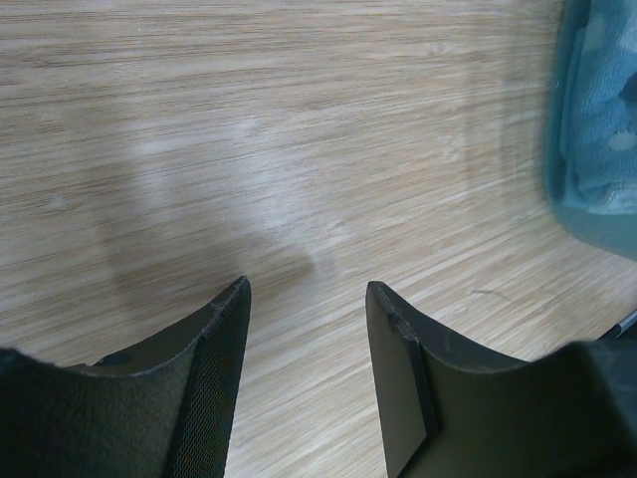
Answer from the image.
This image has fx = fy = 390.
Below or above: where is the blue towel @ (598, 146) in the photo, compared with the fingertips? above
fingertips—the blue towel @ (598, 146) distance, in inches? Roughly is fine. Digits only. 8
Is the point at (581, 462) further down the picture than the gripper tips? yes
